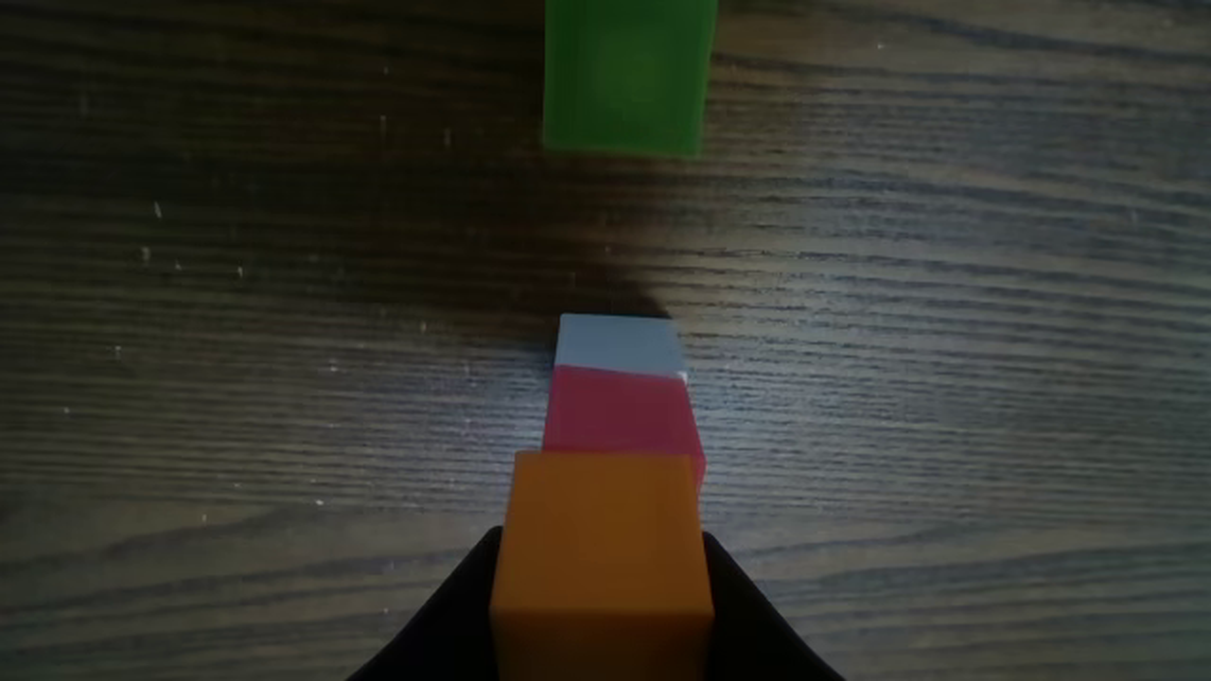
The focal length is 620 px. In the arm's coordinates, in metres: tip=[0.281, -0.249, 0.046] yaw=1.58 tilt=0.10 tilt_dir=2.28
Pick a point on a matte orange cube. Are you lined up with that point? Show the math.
Matte orange cube: at (602, 555)
Going straight down, the gripper lands at: (589, 396)
Gap right in the image: about 0.001 m
Gap up in the image: about 0.016 m (measured parallel to the ground, though from here the point appears below the landing spot)
Image right, in the arm's axes = (cos(yaw), sin(yaw)) = (cos(1.58), sin(1.58)) = (-0.009, 1.000)
Image up, in the arm's axes = (-sin(yaw), cos(yaw)) = (-1.000, -0.009)
Move = gap right * image right + gap up * image up = 0.001 * (-0.009, 1.000) + 0.016 * (-1.000, -0.009) = (-0.016, 0.001) m
New position = tip + move = (0.281, -0.249) + (-0.016, 0.001) = (0.265, -0.248) m
Length of the move = sqrt((-0.016)^2 + 0.001^2) = 0.016 m
Lined up (within 0.02 m)? 0.016 < 0.02, so yes
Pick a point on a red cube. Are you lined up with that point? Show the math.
Red cube: at (625, 420)
Going straight down, the gripper lands at: (589, 396)
Gap right in the image: about 0.006 m
Gap up in the image: about 0.016 m (measured parallel to the ground, though from here the point appears below the landing spot)
Image right, in the arm's axes = (cos(yaw), sin(yaw)) = (cos(1.58), sin(1.58)) = (-0.009, 1.000)
Image up, in the arm's axes = (-sin(yaw), cos(yaw)) = (-1.000, -0.009)
Move = gap right * image right + gap up * image up = 0.006 * (-0.009, 1.000) + 0.016 * (-1.000, -0.009) = (-0.016, 0.006) m
New position = tip + move = (0.281, -0.249) + (-0.016, 0.006) = (0.265, -0.243) m
Length of the move = sqrt((-0.016)^2 + 0.006^2) = 0.017 m
Lined up (within 0.02 m)? 0.017 < 0.02, so yes
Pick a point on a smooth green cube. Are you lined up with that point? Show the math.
Smooth green cube: at (627, 76)
Going straight down, the gripper lands at: (589, 396)
Gap right in the image: about 0.007 m
Gap up in the image: about 0.071 m
Image right, in the arm's axes = (cos(yaw), sin(yaw)) = (cos(1.58), sin(1.58)) = (-0.009, 1.000)
Image up, in the arm's axes = (-sin(yaw), cos(yaw)) = (-1.000, -0.009)
Move = gap right * image right + gap up * image up = 0.007 * (-0.009, 1.000) + 0.071 * (-1.000, -0.009) = (-0.071, 0.006) m
New position = tip + move = (0.281, -0.249) + (-0.071, 0.006) = (0.210, -0.243) m
Length of the move = sqrt((-0.071)^2 + 0.006^2) = 0.071 m
Lined up (within 0.02 m)? 0.071 >= 0.02, so no
